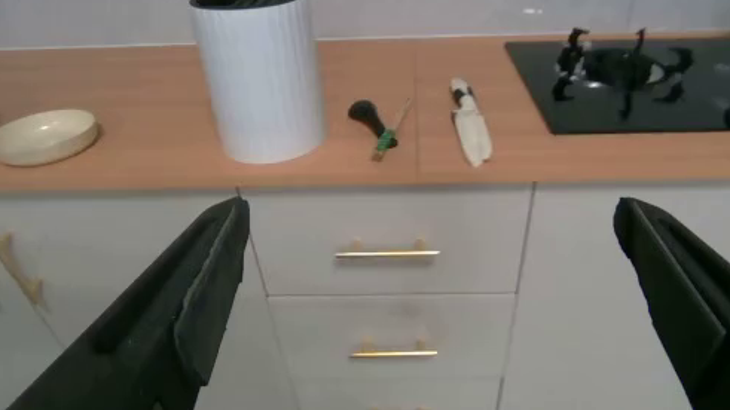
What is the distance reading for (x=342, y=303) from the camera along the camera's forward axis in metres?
0.766

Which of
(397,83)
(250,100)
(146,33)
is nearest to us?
(250,100)

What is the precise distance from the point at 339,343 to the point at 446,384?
22.3 centimetres

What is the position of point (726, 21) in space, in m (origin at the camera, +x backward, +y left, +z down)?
(-1.007, -0.782, -0.398)

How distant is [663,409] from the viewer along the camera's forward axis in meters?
0.907

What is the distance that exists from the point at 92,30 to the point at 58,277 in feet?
2.056

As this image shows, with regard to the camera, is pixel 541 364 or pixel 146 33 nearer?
pixel 541 364

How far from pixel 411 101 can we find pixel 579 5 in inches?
20.45

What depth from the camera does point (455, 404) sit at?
36.22 inches

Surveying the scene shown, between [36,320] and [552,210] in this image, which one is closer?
[552,210]

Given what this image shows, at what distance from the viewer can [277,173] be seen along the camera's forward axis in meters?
0.622

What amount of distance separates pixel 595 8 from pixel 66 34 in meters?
1.162

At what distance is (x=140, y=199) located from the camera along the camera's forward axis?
66.8cm

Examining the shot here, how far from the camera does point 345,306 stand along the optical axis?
76.8 cm

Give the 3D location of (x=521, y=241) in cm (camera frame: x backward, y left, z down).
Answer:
(-67.2, -22.1, 5.2)

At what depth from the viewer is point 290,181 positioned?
62.2 cm

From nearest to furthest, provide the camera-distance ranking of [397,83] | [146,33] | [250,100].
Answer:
[250,100], [397,83], [146,33]

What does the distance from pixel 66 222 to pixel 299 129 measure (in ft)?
1.178

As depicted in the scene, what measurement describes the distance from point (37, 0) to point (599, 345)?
133.0 centimetres

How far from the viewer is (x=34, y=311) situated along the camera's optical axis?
2.744ft

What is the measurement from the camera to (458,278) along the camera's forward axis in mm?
723

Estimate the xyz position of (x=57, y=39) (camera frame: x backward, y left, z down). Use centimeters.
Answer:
(-115.7, 68.8, -37.2)

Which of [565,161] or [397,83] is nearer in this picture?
[565,161]
